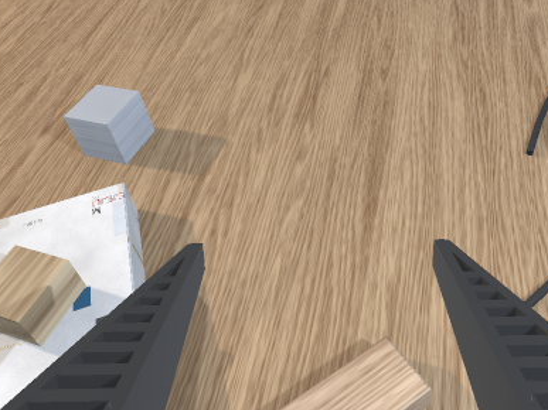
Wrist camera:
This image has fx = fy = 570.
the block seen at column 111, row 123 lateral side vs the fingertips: left
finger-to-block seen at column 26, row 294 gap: 20.0 cm
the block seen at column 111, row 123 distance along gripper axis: 24.8 cm
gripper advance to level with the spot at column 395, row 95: 30.1 cm
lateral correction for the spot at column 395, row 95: right
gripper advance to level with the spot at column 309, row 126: 27.7 cm
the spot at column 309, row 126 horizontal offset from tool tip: 0.5 cm to the left
